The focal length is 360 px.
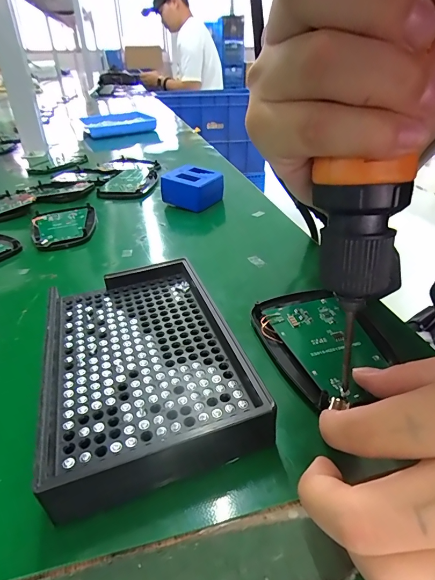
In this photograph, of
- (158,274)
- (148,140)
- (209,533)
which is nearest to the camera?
(209,533)

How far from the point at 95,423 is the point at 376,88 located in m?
0.156

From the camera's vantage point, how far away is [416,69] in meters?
0.096

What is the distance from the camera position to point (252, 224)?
0.363 metres

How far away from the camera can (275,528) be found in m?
0.126

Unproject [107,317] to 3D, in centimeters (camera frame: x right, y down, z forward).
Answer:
(-6.5, 1.6, 21.3)

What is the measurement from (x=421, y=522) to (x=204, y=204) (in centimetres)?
33.7

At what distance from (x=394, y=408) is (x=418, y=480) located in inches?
0.80

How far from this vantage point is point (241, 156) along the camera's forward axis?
180.7 centimetres

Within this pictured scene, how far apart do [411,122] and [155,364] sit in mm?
142

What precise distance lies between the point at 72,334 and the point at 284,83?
0.162 metres

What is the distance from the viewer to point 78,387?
0.550 feet

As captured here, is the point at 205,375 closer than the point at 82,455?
No

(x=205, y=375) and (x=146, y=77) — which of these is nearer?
(x=205, y=375)

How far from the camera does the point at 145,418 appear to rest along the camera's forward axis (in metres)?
0.151

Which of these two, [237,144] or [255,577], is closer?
[255,577]

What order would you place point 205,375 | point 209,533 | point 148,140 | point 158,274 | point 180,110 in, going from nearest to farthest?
point 209,533, point 205,375, point 158,274, point 148,140, point 180,110

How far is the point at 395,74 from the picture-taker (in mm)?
97

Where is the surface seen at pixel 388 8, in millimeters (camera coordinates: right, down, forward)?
(44, -72, 92)

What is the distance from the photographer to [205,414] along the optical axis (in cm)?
15.0

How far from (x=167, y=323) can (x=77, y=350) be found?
50 mm

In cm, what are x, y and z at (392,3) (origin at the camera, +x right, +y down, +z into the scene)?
(4.5, -7.3, 9.1)

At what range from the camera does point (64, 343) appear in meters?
0.193
